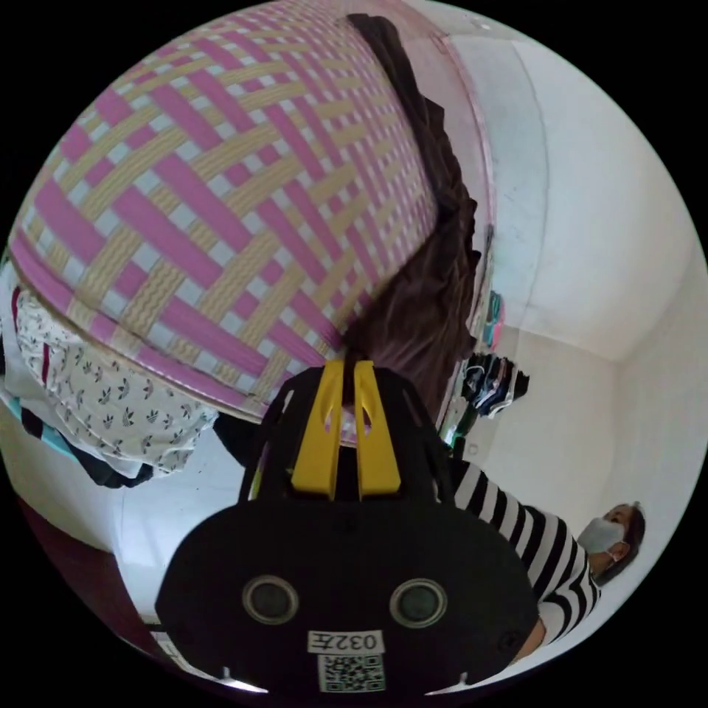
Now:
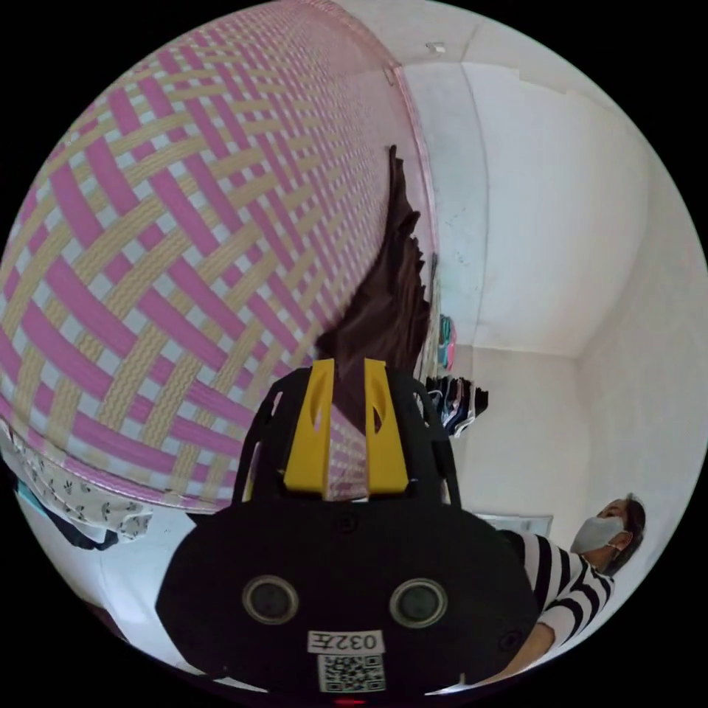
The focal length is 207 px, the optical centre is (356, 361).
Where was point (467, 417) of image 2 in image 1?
[504, 399]
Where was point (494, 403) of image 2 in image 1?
[533, 391]
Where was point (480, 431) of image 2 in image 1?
[515, 416]
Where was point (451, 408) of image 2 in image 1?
[491, 387]
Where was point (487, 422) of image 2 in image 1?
[524, 408]
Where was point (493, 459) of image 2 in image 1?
[521, 447]
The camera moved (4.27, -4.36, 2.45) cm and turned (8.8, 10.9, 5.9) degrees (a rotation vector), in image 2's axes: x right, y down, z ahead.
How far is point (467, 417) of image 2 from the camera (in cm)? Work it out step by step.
Same point in image 1: (504, 399)
Lens distortion: too large to triangulate
Depth ≈ 128.1 cm
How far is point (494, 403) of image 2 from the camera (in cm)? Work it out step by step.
Same point in image 1: (533, 391)
Lens distortion: too large to triangulate
Depth ≈ 238.4 cm
